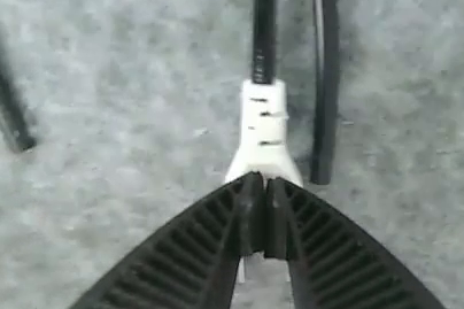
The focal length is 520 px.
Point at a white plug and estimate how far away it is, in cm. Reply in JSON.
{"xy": [265, 124], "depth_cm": 12.9}
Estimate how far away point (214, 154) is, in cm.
13.2
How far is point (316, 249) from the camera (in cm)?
10.3
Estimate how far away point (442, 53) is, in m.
0.128
